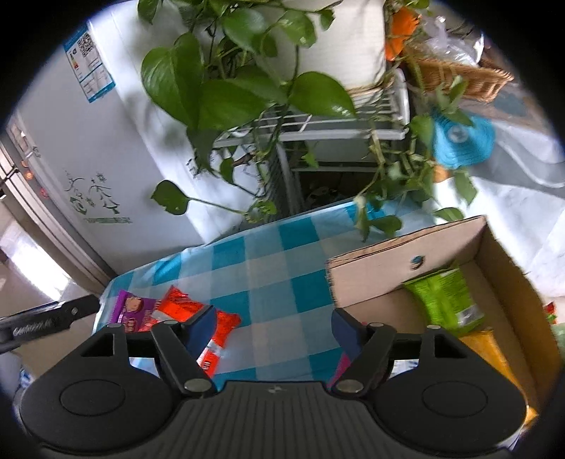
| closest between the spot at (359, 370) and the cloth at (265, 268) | The spot at (359, 370). |
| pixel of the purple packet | (132, 307) |
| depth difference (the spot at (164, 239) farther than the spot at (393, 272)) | 20.9 cm. |
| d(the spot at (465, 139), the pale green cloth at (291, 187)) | Pale green cloth not visible. |
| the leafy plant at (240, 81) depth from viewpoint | 20.5 cm. |
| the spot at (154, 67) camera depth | 17.1 cm. |
